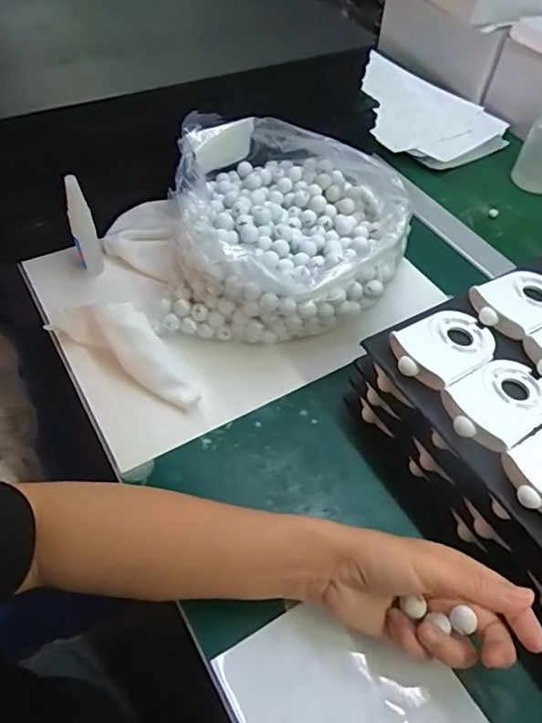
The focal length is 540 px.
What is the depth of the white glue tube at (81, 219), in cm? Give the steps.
Endpoints: (67, 175), (96, 275)
Physical size ≈ 10.5 cm
Size in the image = √((96 − 67)² + (275 − 175)²) = 104 px
Distance from the camera = focal length × physical size / size in the image = 540 × 10.5 / 104 = 54.5 cm
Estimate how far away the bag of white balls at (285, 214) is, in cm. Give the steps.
Endpoints: (171, 227), (410, 227)
Physical size ≈ 23.6 cm
Size in the image = 410 − 171 = 239 px
Distance from the camera = focal length × physical size / size in the image = 540 × 23.6 / 239 = 53.3 cm
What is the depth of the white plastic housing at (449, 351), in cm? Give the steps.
Endpoints: (398, 369), (489, 330)
Physical size ≈ 7.6 cm
Size in the image = √((489 − 398)² + (369 − 330)²) = 99 px
Distance from the camera = focal length × physical size / size in the image = 540 × 7.6 / 99 = 41.5 cm
